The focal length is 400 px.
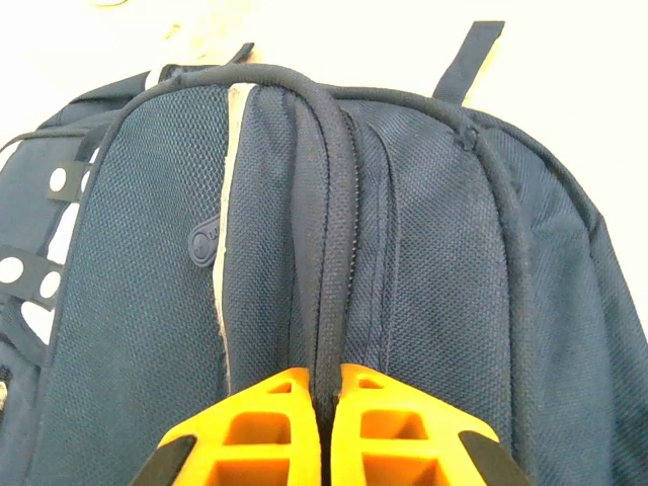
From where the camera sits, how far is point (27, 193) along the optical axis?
0.253 m

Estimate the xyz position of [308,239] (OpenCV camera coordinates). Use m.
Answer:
(-0.003, 0.000, 0.095)

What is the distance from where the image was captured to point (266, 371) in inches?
4.15

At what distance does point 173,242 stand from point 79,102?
219mm

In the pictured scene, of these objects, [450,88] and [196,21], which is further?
[196,21]

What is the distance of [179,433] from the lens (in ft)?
0.209

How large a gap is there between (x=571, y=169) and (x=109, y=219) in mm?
253

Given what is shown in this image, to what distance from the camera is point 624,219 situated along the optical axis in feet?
0.716

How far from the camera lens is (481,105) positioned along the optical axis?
277 mm

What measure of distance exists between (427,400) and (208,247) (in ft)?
0.269

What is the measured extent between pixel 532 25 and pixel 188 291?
318 millimetres

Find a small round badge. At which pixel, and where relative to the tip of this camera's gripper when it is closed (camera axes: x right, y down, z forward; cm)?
(206, 244), offset (-3.7, -3.3, 3.3)

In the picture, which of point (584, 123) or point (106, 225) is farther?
point (584, 123)

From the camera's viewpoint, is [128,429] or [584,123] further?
[584,123]

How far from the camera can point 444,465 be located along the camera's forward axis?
5.5 cm

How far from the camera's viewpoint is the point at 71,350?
0.152m

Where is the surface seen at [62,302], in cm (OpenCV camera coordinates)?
(-10.3, 2.5, 15.6)

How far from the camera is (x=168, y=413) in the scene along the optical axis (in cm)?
13.0
